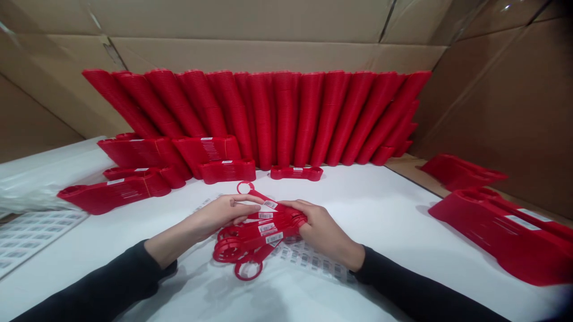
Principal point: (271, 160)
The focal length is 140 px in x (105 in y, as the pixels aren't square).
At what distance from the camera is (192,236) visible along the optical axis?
184mm

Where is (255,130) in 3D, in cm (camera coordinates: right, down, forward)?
(-4.6, -11.2, 40.0)

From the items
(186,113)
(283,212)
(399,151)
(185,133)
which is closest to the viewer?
(283,212)

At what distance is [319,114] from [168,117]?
0.378m

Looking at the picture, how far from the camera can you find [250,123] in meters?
0.381

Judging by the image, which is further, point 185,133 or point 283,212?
point 185,133

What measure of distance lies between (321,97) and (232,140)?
26.8 centimetres

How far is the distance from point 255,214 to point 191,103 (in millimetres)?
350

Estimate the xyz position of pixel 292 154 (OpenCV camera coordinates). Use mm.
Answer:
(69, -27, 458)

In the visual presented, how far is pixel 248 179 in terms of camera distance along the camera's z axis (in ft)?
1.344

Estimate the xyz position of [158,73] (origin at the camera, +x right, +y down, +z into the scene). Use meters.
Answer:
(-0.217, -0.224, 0.272)

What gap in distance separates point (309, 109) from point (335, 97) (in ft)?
0.231

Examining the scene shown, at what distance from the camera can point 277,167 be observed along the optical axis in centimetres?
40.6

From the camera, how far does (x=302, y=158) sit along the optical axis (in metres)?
0.463

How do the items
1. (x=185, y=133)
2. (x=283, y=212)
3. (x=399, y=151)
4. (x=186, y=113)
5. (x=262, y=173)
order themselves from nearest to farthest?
(x=283, y=212) < (x=186, y=113) < (x=185, y=133) < (x=262, y=173) < (x=399, y=151)

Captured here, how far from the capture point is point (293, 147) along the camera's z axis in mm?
441

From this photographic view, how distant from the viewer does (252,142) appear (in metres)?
0.414

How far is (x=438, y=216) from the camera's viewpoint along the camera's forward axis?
29.4 centimetres

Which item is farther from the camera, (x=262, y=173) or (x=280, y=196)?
(x=262, y=173)

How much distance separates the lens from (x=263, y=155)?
1.441 ft

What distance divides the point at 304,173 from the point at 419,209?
27.4 centimetres

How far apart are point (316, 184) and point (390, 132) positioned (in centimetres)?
30.1
